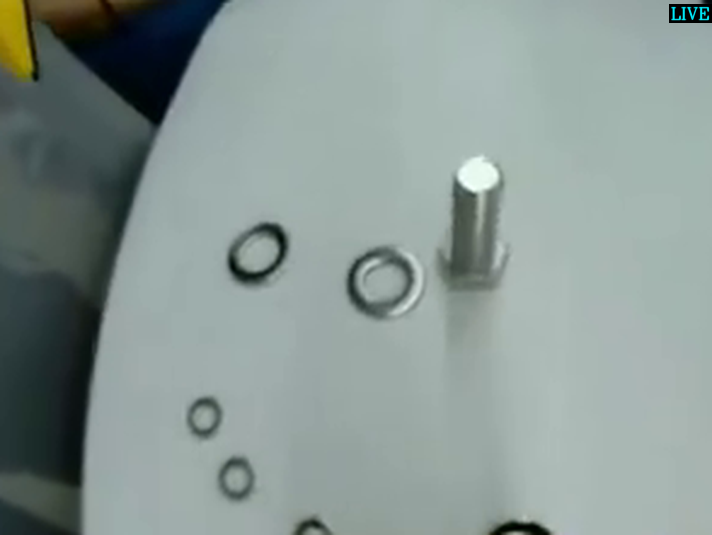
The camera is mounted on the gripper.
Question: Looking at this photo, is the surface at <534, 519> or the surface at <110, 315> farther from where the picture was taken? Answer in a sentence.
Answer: Of the surface at <534, 519> and the surface at <110, 315>, the one with the larger depth is the surface at <110, 315>.

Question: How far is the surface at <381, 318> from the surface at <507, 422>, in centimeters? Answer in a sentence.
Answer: The surface at <381, 318> and the surface at <507, 422> are 7.4 centimeters apart.

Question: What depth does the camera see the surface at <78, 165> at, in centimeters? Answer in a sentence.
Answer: Along the camera's viewing axis, the surface at <78, 165> is 30.1 centimeters out.

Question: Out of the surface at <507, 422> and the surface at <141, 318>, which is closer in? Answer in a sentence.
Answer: In the depth comparison of the surface at <507, 422> and the surface at <141, 318>, the closer one is the surface at <507, 422>.

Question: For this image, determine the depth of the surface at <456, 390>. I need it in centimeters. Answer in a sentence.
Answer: From where the picture was taken, the surface at <456, 390> is about 21.2 centimeters away.

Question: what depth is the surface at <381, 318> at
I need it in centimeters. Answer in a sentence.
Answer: Along the camera's viewing axis, the surface at <381, 318> is 23.5 centimeters out.

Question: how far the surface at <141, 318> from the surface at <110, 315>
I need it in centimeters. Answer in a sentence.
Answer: The distance of the surface at <141, 318> from the surface at <110, 315> is about 2.4 centimeters.

